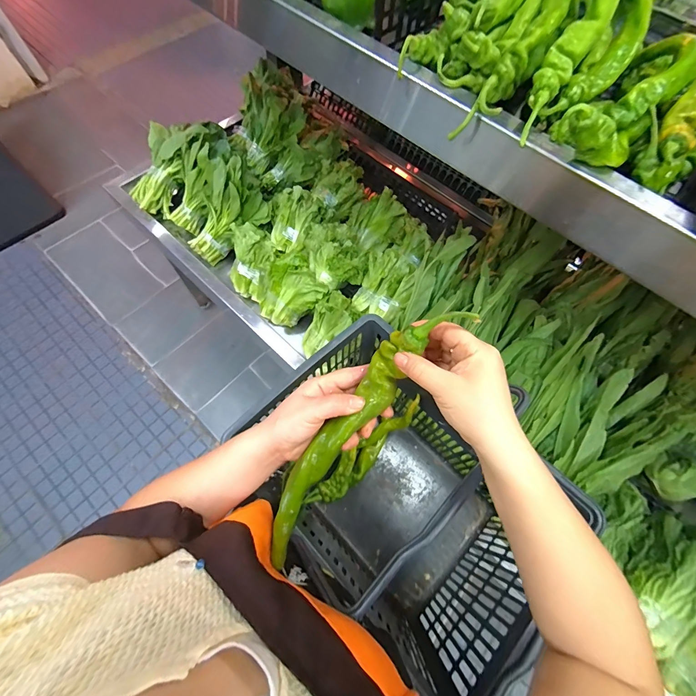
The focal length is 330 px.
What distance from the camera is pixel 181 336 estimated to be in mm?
1550

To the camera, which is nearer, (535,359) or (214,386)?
(535,359)

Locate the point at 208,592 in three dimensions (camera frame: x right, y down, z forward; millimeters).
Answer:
(-104, 183, 243)

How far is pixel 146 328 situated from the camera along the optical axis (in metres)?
1.559

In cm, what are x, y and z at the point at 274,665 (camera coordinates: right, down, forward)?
(-4.8, 20.5, 21.0)

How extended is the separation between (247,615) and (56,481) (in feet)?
4.917

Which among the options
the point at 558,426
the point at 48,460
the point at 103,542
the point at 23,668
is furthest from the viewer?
the point at 48,460

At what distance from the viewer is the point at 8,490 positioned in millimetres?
1222

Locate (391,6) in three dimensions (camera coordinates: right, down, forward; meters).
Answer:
(0.054, -0.419, 0.400)

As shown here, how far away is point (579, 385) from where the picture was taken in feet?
2.046

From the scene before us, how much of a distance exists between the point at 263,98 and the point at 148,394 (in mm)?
1216

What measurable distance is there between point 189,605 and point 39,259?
6.986 ft

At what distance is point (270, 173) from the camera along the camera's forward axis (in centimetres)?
98.7

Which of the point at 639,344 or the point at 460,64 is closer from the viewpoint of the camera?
the point at 460,64

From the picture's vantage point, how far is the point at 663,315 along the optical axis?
70.5cm

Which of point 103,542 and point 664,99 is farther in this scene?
point 664,99

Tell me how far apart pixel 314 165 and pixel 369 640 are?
1.053m

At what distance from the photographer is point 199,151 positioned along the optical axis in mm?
835

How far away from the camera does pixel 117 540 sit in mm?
299

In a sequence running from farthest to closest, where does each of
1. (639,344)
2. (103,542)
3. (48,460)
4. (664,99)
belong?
1. (48,460)
2. (639,344)
3. (664,99)
4. (103,542)

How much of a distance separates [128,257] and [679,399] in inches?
85.39

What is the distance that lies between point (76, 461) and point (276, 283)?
3.978 ft

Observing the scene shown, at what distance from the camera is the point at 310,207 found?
0.764 meters
